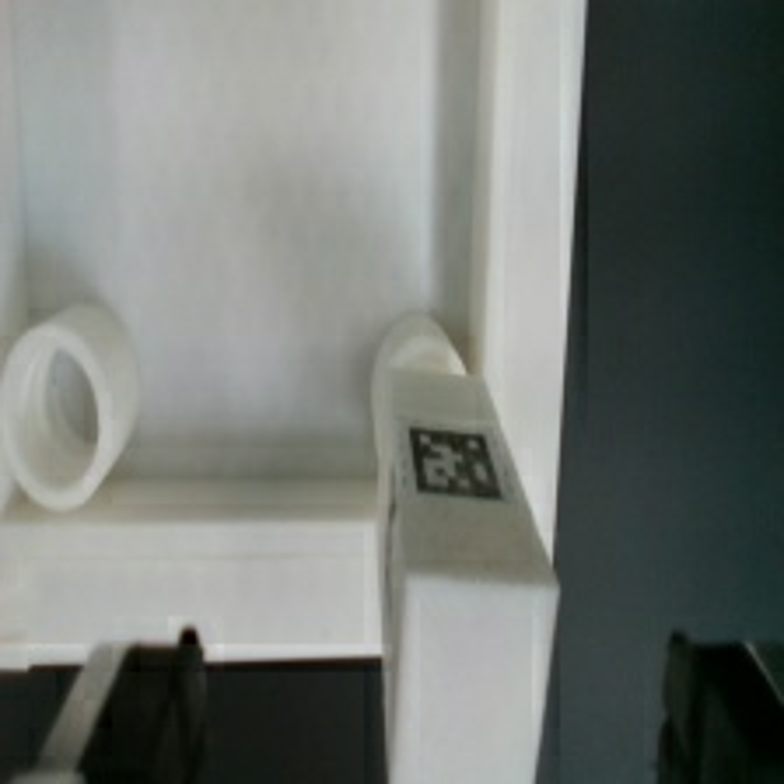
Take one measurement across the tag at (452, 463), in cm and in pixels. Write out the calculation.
Real span ≈ 1.9 cm
Opposite edges: (414, 463), (491, 463)
Apparent span = 491 - 414 = 77 px
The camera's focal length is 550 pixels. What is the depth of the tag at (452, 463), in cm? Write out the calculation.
Depth = focal length · real span / apparent span = 550 · 1.9 / 77 = 13.6 cm
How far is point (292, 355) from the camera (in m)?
0.20
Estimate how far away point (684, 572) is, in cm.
22.6
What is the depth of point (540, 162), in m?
0.17
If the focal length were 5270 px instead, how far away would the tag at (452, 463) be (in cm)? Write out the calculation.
Depth = focal length · real span / apparent span = 5270 · 1.9 / 77 = 130.0 cm
